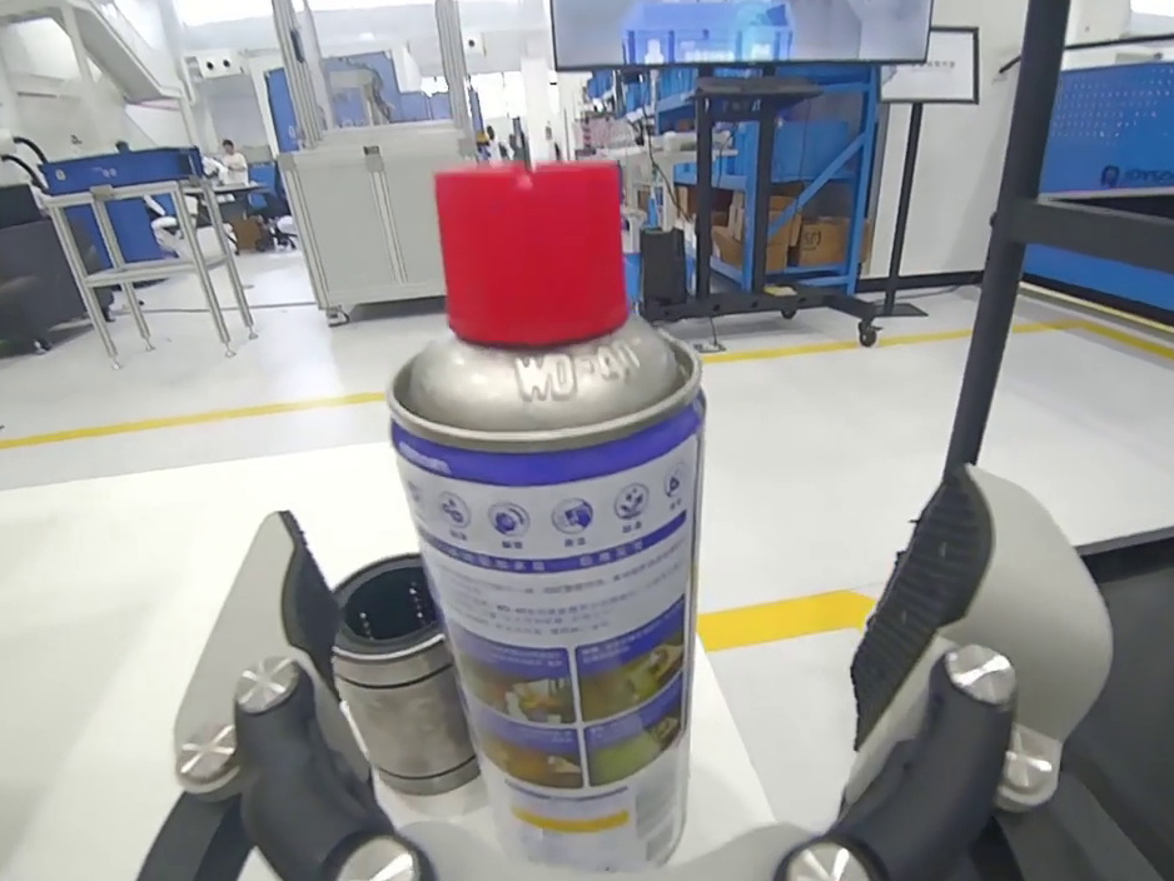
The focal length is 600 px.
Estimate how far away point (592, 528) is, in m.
0.110
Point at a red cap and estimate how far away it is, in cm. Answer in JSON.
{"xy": [533, 253], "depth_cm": 9.9}
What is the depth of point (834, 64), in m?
2.481
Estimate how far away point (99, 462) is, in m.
1.924
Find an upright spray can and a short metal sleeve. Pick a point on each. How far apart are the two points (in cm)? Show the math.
Upright spray can: at (553, 590), depth: about 11.6 cm
Short metal sleeve: at (394, 688), depth: about 18.1 cm
Gap in the image plane: about 7.1 cm
Depth gap = 18.1 - 11.6 = 6.5 cm
Straight-line distance = sqrt(gap in the image plane^2 + depth gap^2) = sqrt(7.1^2 + 6.5^2) = 9.6 cm
